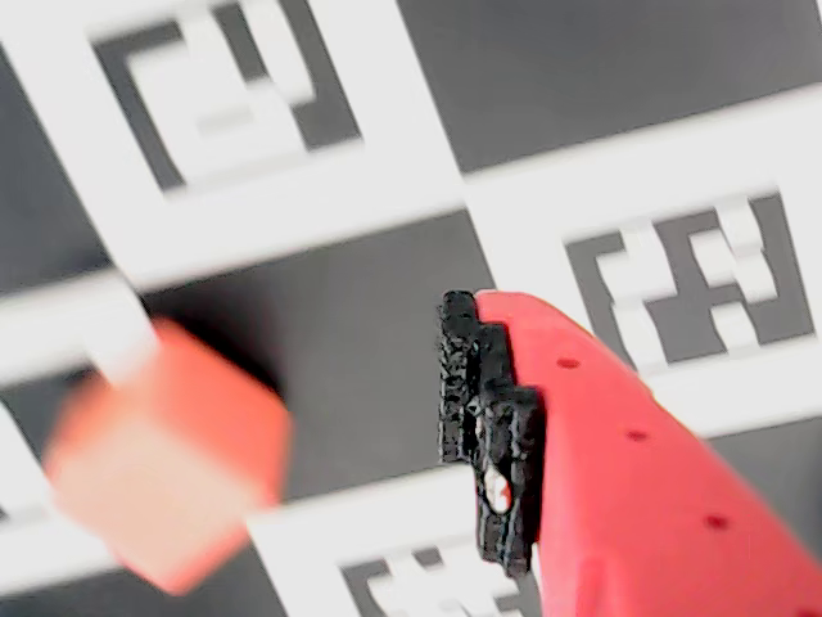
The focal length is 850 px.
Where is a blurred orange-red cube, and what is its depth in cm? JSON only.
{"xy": [166, 458], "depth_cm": 13.7}
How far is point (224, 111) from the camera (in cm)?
13.8
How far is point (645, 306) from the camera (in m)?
0.152
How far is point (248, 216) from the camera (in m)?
0.146
